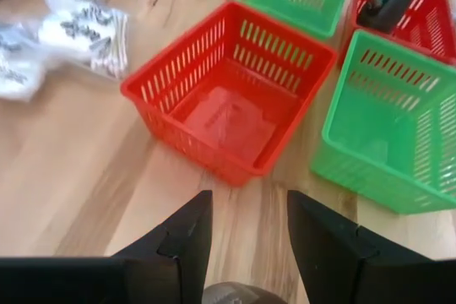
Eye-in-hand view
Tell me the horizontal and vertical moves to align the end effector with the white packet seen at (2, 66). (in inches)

7.3 inches left, then 1.9 inches up

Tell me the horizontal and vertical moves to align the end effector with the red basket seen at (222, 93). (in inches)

0.7 inches left, then 0.8 inches up

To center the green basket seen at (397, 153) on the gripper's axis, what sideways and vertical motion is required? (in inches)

6.1 inches right, then 1.3 inches down

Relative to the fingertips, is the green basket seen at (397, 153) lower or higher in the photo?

higher

